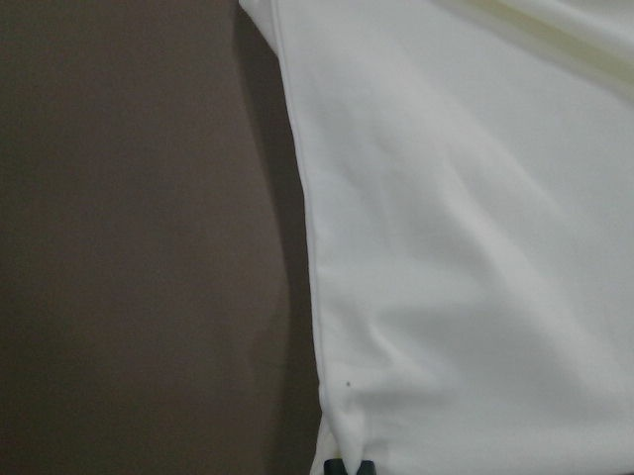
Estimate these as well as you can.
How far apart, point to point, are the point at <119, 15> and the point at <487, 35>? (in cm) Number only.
17.0
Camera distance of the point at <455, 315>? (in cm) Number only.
19.2
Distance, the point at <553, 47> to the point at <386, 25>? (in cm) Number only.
8.5
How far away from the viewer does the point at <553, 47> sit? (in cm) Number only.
22.7
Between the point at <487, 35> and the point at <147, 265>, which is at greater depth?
point at <487, 35>
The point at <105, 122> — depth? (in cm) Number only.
18.8
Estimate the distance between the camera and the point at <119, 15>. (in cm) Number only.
19.7
